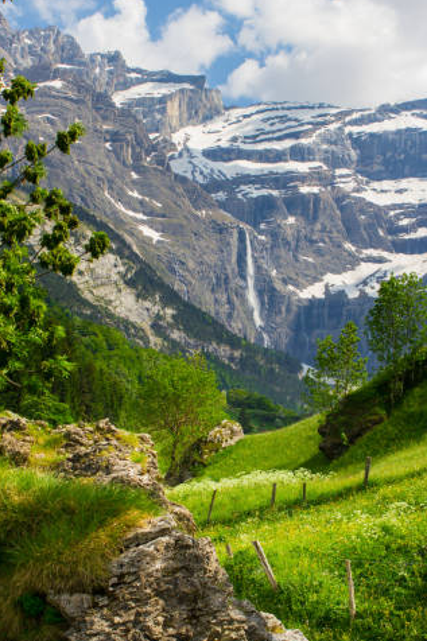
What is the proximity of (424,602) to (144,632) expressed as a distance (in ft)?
37.2

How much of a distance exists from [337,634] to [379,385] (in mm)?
36816

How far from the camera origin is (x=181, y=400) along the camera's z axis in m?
56.2

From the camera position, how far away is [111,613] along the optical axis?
289 inches

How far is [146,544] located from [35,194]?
7657mm

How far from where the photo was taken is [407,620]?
48.6ft

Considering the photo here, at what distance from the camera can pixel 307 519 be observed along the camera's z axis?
27.5 meters

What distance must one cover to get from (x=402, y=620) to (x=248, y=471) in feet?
121

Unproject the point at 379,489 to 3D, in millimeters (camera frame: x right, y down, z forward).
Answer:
(9785, 10018, 29897)

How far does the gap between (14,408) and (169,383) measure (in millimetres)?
21340

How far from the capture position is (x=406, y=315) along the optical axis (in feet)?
156

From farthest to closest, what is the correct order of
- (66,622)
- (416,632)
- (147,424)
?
(147,424), (416,632), (66,622)

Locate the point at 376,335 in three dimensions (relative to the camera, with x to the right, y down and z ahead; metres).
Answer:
(15.55, 1.51, 48.59)

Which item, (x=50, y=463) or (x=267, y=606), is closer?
(x=50, y=463)

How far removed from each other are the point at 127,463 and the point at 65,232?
252 inches

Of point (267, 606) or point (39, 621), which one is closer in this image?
point (39, 621)

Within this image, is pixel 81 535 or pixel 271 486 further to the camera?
pixel 271 486

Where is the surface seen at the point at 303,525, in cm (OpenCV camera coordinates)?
(460, 1050, 2563)

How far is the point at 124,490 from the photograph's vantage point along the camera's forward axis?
31.6 ft

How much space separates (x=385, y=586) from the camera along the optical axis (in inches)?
647

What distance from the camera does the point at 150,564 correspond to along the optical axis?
311 inches

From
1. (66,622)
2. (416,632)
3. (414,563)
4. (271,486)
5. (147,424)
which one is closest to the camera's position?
(66,622)

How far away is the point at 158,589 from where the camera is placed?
7742 mm
